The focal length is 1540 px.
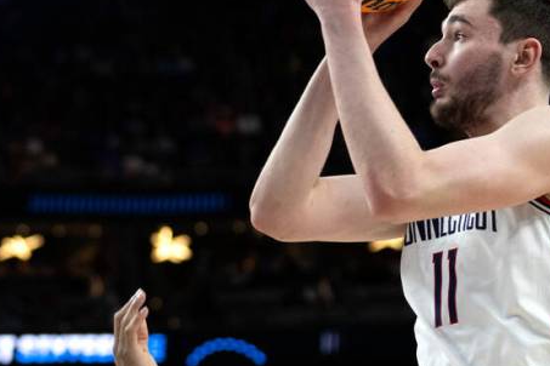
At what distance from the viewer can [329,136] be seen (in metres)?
3.90

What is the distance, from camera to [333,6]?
11.2 feet

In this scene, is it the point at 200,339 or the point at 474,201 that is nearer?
the point at 474,201

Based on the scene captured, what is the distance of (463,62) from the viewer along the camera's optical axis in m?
3.71

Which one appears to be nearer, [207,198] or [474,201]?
[474,201]

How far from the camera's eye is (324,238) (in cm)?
405

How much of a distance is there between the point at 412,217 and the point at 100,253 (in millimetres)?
27435

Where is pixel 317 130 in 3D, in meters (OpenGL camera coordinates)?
(0.10, 0.13, -3.85)

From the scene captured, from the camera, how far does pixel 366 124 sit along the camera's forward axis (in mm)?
3297

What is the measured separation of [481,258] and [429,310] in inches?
7.7

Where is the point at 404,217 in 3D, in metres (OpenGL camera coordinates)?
(0.28, -0.07, -3.33)

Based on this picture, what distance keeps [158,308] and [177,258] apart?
2834 mm

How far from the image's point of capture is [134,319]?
385 centimetres

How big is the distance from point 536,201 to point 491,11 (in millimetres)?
482

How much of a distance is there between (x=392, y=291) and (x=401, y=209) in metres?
25.6

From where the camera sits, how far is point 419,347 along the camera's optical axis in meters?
3.78

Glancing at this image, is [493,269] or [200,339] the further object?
[200,339]

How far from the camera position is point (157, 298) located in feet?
93.0

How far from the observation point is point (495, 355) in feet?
11.4

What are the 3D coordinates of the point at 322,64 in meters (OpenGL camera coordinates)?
(0.12, 0.30, -3.97)

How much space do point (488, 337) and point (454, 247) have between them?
245 millimetres
